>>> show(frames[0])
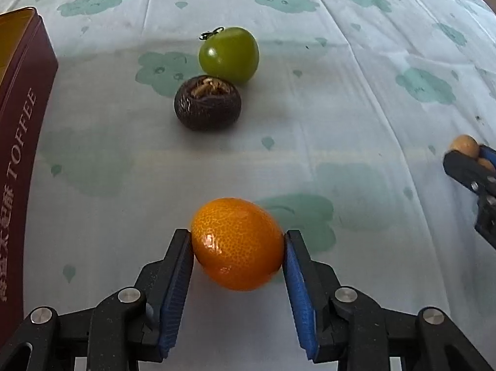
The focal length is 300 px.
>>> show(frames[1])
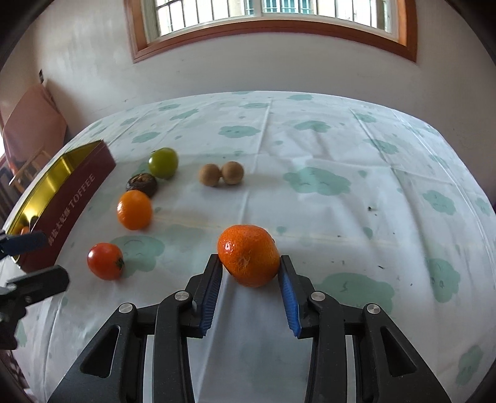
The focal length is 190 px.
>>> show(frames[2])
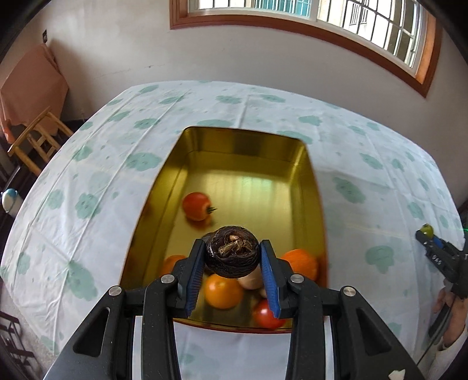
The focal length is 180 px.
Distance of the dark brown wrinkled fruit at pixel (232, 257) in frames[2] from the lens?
The photo places the dark brown wrinkled fruit at pixel (232, 257) in frames[2] at a depth of 103 millimeters.
